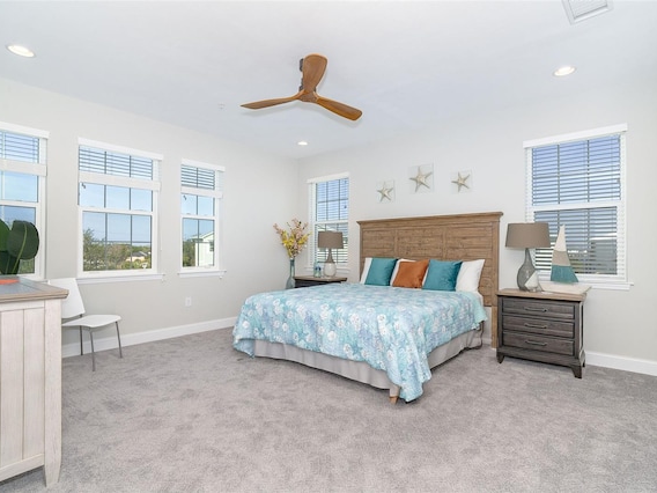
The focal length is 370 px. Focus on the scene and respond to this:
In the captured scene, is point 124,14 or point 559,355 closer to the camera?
point 124,14

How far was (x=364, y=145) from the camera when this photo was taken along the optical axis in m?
5.51

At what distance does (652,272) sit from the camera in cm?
327

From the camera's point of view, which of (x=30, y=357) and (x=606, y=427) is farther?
(x=606, y=427)

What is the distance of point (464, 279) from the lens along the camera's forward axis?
418 cm

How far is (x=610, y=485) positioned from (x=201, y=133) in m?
5.30

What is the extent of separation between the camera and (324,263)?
5.68 metres

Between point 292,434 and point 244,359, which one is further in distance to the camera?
point 244,359

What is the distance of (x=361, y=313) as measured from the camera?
9.83 feet

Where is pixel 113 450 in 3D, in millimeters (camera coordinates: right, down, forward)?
(-1204, 1148, 2102)

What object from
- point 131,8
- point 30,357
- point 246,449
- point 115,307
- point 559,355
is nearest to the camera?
point 30,357

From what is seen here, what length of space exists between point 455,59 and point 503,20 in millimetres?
554

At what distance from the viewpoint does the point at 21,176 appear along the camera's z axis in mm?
3733

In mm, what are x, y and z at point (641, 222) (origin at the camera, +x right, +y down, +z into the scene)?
(2892, -218, 3328)

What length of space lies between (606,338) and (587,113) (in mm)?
2233

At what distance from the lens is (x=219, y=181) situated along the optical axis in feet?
17.7

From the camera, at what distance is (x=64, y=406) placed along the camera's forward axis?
2680 millimetres

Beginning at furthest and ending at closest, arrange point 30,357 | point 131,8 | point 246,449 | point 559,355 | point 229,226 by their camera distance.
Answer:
point 229,226, point 559,355, point 131,8, point 246,449, point 30,357

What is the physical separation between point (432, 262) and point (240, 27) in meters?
3.12

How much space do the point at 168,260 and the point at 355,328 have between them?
9.67ft

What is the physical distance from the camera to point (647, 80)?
331 cm

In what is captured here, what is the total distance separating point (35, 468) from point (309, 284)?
3.92 meters

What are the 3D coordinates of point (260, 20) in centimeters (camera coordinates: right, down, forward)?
(-47, -157, 256)
